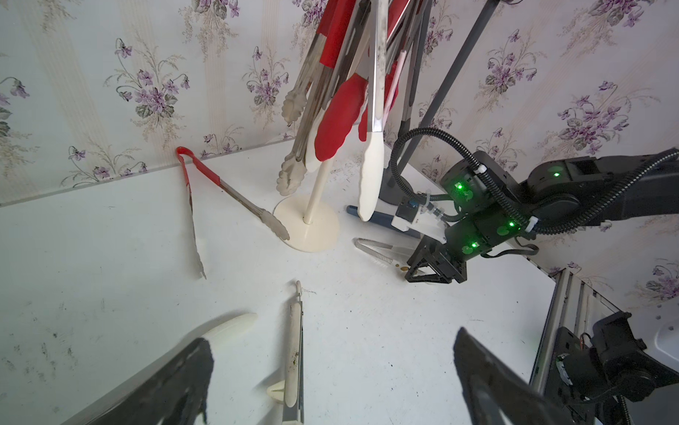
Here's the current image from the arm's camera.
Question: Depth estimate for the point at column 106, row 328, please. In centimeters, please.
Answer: I'd say 30.2cm.

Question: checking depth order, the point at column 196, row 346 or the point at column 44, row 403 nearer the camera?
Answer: The point at column 196, row 346 sits closer.

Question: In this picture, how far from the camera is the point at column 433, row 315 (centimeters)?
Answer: The camera is 46.1cm from the point at column 433, row 315.

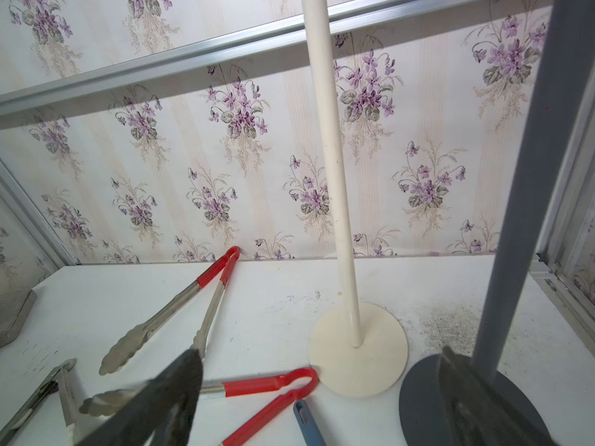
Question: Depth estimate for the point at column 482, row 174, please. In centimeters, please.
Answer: I'd say 43.2cm.

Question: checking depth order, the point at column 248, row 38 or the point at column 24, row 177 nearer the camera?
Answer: The point at column 248, row 38 sits closer.

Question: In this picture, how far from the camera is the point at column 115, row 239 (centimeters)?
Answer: The camera is 70.7cm from the point at column 115, row 239.

